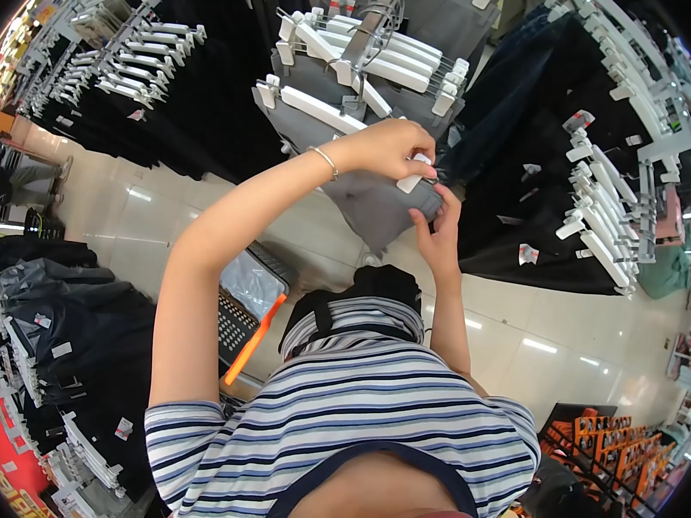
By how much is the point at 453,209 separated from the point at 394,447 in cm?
29.3

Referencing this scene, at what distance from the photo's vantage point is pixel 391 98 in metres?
0.403

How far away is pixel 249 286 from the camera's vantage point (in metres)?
1.268

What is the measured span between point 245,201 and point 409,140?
188mm

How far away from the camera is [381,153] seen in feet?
0.904

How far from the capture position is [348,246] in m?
1.571

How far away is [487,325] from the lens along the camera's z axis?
1.449m

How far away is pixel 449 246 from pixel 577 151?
0.329 m

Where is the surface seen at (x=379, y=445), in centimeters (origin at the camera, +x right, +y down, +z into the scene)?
(2.6, 14.0, 16.3)

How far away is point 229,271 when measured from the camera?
1.266 meters

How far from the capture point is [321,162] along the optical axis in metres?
0.267

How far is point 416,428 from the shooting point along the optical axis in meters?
0.193

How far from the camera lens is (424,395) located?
0.222m

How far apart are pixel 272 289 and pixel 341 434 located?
3.834 ft

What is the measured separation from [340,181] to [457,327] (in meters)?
0.322

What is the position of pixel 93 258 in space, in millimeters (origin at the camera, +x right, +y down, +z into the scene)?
(-2341, -10, 1630)

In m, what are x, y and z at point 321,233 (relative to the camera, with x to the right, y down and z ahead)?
(-0.142, -0.151, 1.587)

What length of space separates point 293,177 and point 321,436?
0.241m
